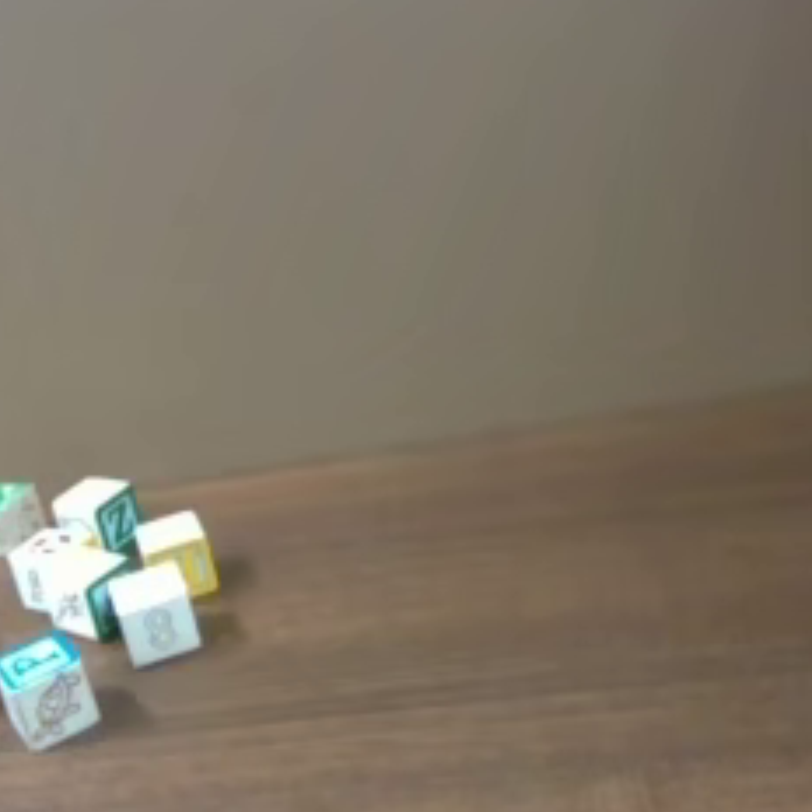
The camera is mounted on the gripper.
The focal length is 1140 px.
From where this photo was taken, how far away is the pale wooden cube at (40, 680)? Report lengths in meters. Roughly is fine. Tell me briefly.

It's 0.43 m away.

Before I do anything, I need to know how wide the pale wooden cube at (40, 680) is. Report lengths in meters. Roughly is fine. Tell me briefly.

0.03 m or so.

Distance of the pale pretzel-marked cube at (148, 593) from the lens? Report lengths in meters. Roughly is fine. Tell me briefly.

Around 0.48 m.

